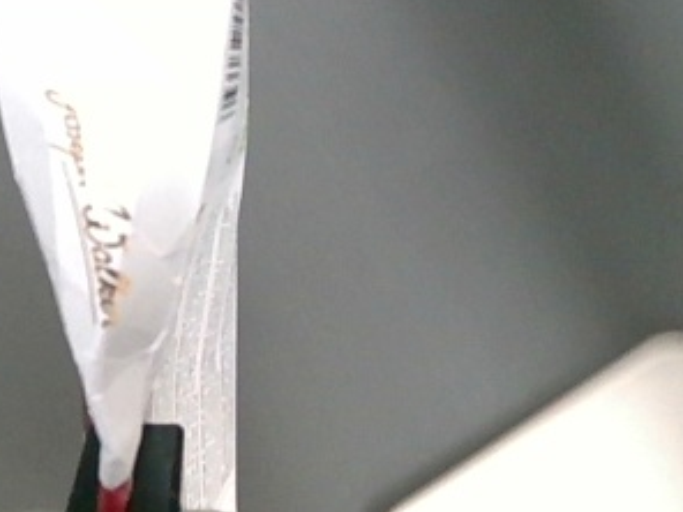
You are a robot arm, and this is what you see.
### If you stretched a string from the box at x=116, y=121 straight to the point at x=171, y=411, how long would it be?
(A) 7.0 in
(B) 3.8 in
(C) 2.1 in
(C)

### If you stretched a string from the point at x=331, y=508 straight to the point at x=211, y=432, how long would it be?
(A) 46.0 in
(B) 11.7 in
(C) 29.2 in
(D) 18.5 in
(D)

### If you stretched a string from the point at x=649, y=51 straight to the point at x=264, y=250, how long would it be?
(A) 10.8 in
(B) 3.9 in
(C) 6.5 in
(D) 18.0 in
(A)

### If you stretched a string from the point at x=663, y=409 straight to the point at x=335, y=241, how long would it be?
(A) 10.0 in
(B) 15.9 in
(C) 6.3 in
(A)

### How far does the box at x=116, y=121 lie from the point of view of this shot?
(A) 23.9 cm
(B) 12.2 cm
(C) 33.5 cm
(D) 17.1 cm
(B)

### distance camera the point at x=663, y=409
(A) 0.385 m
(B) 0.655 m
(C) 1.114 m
(B)

